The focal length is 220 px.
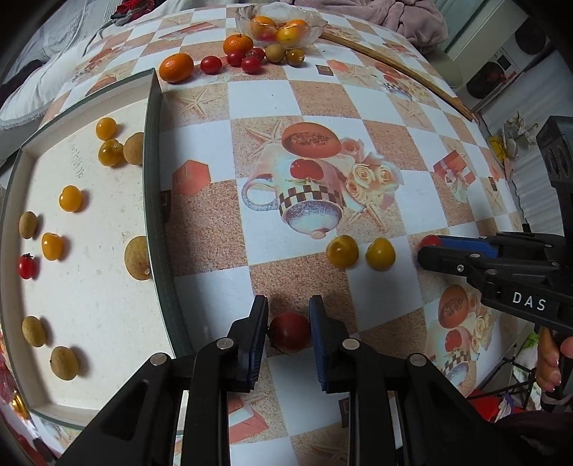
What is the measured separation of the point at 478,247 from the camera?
0.122 metres

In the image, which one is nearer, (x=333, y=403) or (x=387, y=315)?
(x=333, y=403)

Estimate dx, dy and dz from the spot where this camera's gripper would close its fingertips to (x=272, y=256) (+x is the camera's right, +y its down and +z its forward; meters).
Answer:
(-0.011, -0.027, 0.016)

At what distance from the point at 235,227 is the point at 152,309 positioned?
80mm

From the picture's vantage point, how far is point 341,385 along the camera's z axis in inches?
2.59

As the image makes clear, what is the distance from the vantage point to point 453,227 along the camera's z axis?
0.611 feet

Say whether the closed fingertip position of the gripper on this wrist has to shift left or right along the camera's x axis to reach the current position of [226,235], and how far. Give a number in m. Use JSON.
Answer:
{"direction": "left", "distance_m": 0.042}

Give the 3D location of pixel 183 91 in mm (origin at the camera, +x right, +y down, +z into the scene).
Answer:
(-108, -159, 169)

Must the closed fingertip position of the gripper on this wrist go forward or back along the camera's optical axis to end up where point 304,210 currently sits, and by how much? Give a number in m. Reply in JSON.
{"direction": "forward", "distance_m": 0.028}

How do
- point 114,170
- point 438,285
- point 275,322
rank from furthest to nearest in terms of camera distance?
point 438,285 > point 114,170 > point 275,322

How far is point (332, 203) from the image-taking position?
16.4 cm

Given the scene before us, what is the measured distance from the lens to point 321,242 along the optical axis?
0.155 metres

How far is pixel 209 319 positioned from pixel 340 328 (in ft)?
0.273

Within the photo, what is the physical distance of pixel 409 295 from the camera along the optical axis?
0.517ft

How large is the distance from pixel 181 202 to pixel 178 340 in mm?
93

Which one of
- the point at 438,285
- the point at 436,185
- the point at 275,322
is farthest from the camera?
the point at 436,185

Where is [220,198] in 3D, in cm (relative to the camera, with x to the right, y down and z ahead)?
(-4.8, -3.3, 14.9)

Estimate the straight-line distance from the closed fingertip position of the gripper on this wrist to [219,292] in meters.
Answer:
0.044

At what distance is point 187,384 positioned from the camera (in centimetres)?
6.4

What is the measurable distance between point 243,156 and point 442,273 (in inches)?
8.01

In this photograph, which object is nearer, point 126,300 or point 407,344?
point 126,300

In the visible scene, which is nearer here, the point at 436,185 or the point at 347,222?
the point at 347,222

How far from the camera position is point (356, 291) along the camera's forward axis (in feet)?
0.495

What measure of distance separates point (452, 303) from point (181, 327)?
227mm

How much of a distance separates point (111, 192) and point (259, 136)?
0.131 metres

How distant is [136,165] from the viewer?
13.9 cm

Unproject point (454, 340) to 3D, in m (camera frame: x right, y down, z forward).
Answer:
(0.159, 0.092, 0.153)
